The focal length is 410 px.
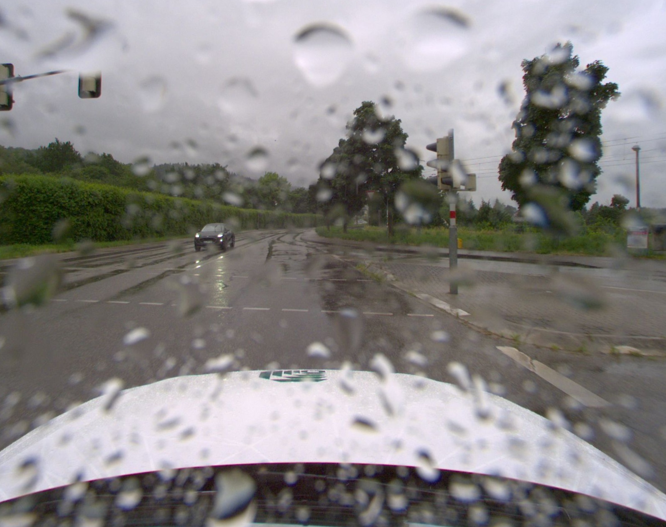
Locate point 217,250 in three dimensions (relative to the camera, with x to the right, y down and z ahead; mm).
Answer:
(-6242, -679, 21001)

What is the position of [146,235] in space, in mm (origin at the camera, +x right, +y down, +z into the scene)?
(-15373, -2234, 31437)

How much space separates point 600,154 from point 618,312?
15626mm

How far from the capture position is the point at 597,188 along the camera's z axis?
1961 cm

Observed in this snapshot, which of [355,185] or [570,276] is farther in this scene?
[355,185]

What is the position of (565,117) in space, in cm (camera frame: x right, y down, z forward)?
(1040, -663, 1917)

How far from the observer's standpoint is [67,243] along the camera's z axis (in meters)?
19.7

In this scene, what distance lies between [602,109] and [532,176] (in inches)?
161

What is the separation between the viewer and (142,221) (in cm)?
3032

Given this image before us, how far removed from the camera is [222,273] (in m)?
11.6

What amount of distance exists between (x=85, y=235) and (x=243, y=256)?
1359 centimetres

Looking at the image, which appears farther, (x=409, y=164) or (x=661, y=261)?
(x=409, y=164)

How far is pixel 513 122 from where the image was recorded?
2127 centimetres

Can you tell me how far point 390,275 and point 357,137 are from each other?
17.2 meters

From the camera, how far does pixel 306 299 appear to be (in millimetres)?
7954

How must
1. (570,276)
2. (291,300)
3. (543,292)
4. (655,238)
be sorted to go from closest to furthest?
(291,300) < (543,292) < (570,276) < (655,238)

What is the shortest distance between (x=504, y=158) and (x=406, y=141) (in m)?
7.71

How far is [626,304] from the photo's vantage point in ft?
26.7

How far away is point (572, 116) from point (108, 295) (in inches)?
792

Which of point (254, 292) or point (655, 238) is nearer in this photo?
point (254, 292)

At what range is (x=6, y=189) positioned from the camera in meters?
20.1

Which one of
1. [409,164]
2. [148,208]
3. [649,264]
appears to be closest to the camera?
[649,264]

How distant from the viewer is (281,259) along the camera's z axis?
1639cm
